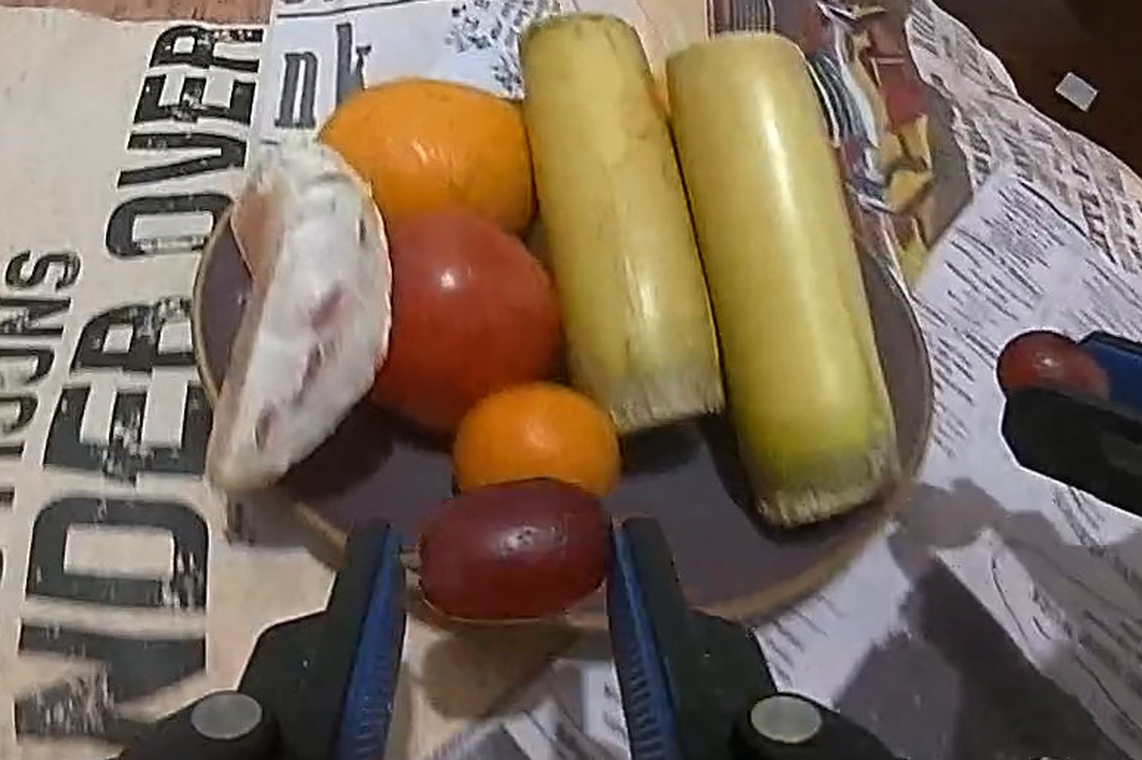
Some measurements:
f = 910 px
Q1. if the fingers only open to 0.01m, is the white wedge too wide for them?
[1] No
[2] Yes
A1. 2

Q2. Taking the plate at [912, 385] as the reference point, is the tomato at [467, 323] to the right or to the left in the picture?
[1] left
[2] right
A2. 1

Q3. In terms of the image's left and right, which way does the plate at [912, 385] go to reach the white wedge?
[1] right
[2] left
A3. 2

